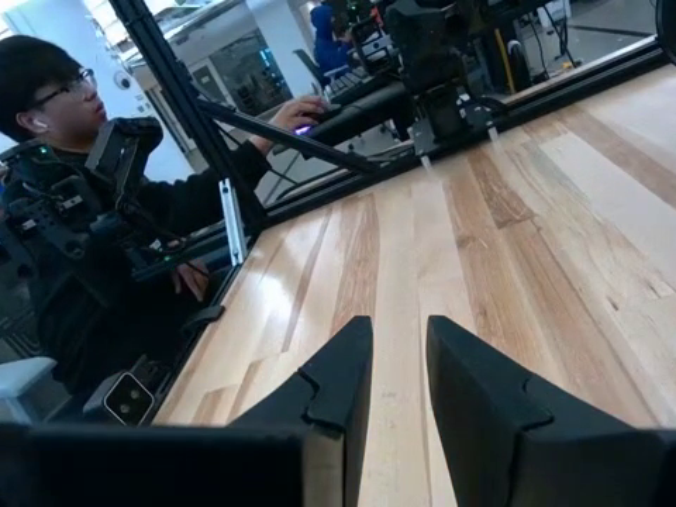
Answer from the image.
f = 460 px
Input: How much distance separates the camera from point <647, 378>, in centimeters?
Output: Roughly 24.7 centimeters.
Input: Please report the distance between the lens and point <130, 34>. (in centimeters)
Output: Roughly 68.6 centimeters.
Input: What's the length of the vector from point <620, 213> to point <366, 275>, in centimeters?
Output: Roughly 24.9 centimeters.
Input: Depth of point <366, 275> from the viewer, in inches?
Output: Roughly 19.7 inches.
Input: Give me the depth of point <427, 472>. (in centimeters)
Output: Roughly 26.2 centimeters.
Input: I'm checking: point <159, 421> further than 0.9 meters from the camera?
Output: No.
